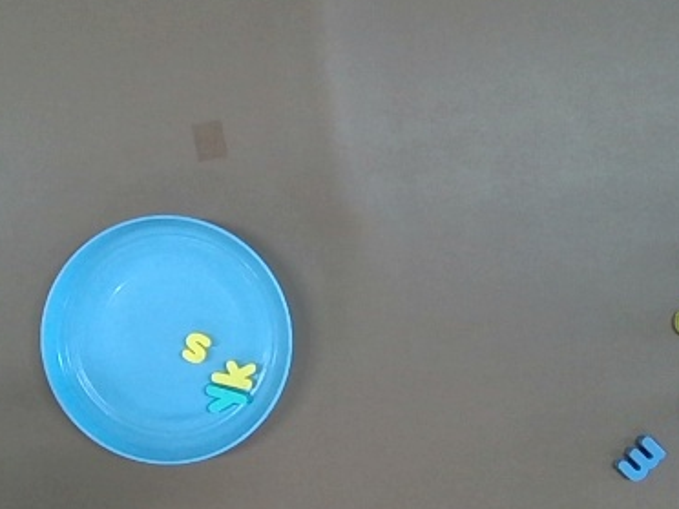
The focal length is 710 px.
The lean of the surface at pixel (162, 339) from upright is 89 deg.
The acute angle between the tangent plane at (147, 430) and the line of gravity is 67 deg.
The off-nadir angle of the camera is 5 deg.
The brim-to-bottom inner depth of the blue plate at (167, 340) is 0.020m.
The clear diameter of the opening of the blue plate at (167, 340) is 0.186m.
